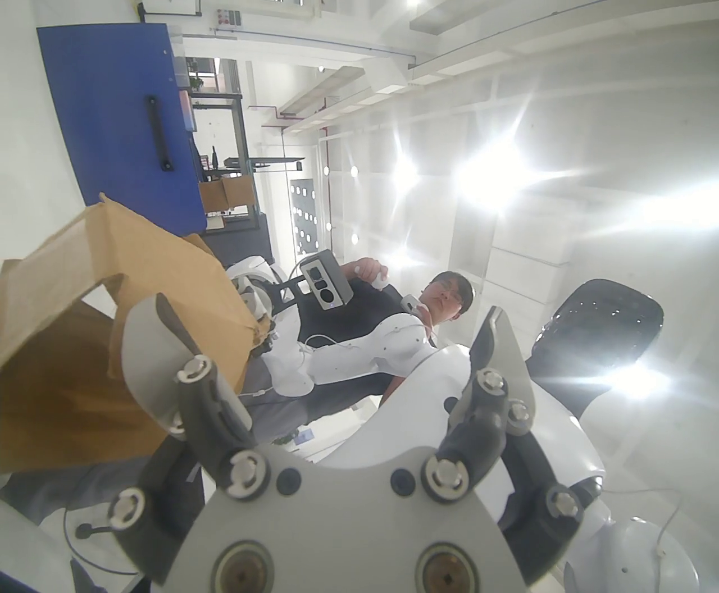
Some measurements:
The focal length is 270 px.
Farther one, pixel 341,13 or pixel 601,153? Pixel 341,13 is farther.
Depth reading at pixel 592,261? Looks like 3.68 meters.
Check which of pixel 254,402 and pixel 380,5 is farther from the camera. Pixel 380,5, I'd say.
Please give distance of pixel 401,144 from pixel 423,261. Around 2.45 meters.
Estimate the distance between the camera and pixel 401,144. 5.48 meters, roughly.
